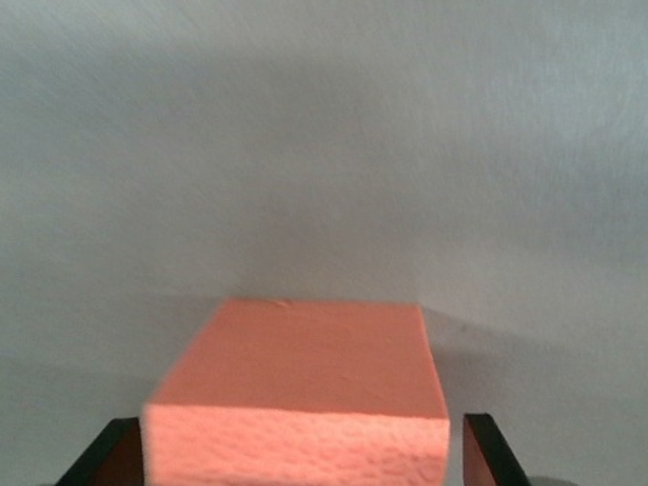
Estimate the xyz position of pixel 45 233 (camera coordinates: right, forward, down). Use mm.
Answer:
(-83, 167, -3)

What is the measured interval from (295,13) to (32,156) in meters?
0.09

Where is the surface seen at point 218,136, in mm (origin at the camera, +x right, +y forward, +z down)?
(-30, 155, -30)

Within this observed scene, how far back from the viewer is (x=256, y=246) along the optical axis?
0.533 ft

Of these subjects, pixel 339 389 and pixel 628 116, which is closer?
pixel 339 389

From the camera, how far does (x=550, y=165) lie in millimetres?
150

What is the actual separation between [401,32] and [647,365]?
0.12 metres

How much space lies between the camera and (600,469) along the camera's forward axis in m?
0.17

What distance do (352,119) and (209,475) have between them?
0.09 m

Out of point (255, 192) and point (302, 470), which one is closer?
point (302, 470)

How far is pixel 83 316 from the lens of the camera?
0.563 feet

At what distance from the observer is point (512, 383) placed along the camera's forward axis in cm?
16.8

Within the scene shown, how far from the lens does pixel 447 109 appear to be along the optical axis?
148 millimetres

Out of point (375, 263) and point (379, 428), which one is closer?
point (379, 428)

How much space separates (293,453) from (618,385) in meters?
0.11

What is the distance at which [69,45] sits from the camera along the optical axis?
15.2 centimetres

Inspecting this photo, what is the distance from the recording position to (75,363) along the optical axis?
176 mm
